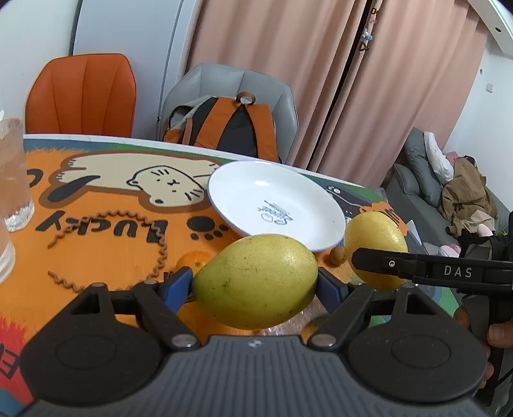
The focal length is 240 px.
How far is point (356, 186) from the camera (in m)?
0.568
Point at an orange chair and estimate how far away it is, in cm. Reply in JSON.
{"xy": [81, 93], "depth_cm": 67.8}
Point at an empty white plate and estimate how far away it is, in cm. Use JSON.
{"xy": [275, 199], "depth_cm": 38.9}
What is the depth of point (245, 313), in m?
0.117
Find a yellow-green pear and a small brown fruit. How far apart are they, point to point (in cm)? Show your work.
Yellow-green pear: pixel (256, 282), depth ~ 11.6 cm
Small brown fruit: pixel (337, 255), depth ~ 30.4 cm
Offset in the image plane ~ 11.3 cm
Depth offset = 30.4 - 11.6 = 18.8 cm
Distance = sqrt(offset in the image plane**2 + depth offset**2) = sqrt(11.3**2 + 18.8**2) = 21.9 cm
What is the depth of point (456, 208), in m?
1.483
